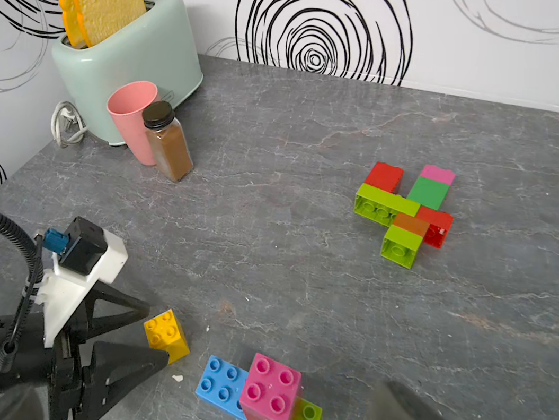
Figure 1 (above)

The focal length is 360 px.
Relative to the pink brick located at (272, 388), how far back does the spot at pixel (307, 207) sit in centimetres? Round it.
~24 centimeters

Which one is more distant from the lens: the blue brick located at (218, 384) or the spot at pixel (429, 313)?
the spot at pixel (429, 313)

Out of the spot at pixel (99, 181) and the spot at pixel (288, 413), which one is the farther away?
the spot at pixel (99, 181)

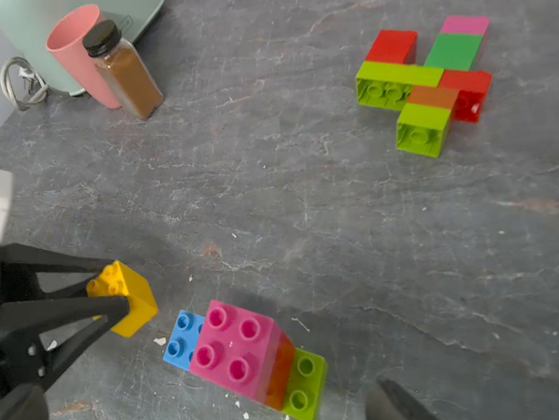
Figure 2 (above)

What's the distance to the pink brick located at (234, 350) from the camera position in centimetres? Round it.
~16 centimeters

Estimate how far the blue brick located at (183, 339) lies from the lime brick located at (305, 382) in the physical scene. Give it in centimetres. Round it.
~8 centimeters

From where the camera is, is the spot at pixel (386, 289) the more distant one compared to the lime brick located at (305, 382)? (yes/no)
yes

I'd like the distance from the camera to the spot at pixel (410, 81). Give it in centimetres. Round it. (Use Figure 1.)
~61 centimeters

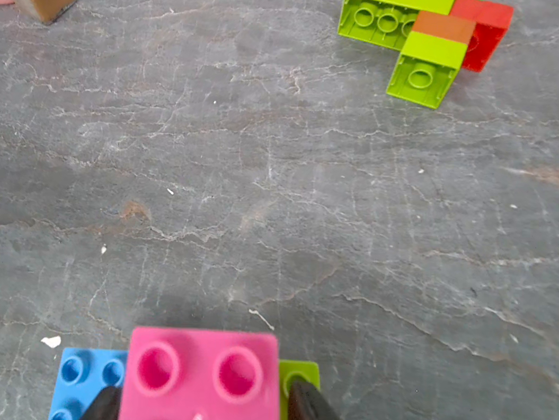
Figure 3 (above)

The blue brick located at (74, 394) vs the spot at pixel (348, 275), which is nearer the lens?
the blue brick located at (74, 394)

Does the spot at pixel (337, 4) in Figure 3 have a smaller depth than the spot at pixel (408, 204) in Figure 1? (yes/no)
yes

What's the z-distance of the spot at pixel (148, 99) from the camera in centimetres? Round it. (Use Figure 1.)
~51 centimeters

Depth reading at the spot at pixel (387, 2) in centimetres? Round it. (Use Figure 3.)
~25 centimeters

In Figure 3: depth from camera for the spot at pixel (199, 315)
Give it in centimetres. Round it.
~19 centimeters

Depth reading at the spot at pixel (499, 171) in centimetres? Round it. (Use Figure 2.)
~30 centimeters

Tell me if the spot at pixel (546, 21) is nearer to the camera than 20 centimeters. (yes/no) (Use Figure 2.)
no

